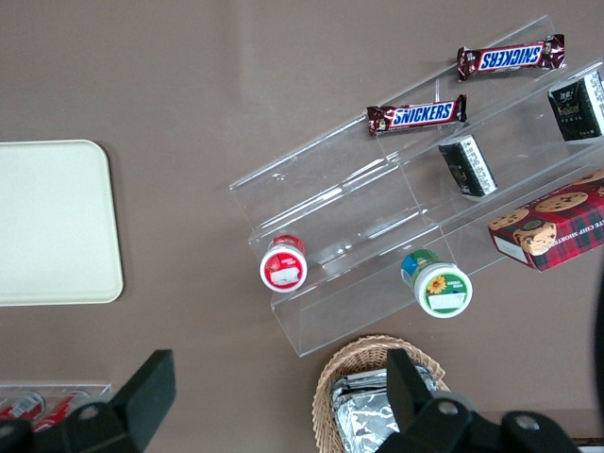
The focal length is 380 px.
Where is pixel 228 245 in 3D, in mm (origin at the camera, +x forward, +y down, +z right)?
(585, 35, -123)

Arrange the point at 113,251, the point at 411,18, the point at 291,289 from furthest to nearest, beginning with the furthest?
1. the point at 113,251
2. the point at 411,18
3. the point at 291,289

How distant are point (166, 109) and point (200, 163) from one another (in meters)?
0.090

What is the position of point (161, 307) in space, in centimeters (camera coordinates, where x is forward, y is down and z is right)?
(60.5, 13.5, -23.5)

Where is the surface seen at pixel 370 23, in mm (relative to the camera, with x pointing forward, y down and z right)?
(527, -281, 88)

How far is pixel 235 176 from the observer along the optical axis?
56.4 cm

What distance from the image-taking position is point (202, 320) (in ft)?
1.997

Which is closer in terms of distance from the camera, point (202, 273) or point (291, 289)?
point (291, 289)

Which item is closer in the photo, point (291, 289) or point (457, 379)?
point (291, 289)

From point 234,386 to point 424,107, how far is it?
1.726 ft

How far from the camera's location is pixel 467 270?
49.4 cm

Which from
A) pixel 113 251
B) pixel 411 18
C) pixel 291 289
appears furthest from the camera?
pixel 113 251

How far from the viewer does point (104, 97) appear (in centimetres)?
54.8

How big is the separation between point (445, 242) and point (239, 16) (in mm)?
420

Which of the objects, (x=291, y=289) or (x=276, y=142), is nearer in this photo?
(x=291, y=289)

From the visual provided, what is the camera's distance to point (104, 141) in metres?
0.558

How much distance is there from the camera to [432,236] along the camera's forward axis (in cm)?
49.3

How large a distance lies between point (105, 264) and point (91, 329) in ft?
0.386

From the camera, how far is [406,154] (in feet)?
1.813

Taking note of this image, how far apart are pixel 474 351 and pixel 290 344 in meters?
0.301

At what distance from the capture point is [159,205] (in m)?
0.574

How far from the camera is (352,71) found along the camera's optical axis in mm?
539

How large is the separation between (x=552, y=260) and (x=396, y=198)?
0.251 meters
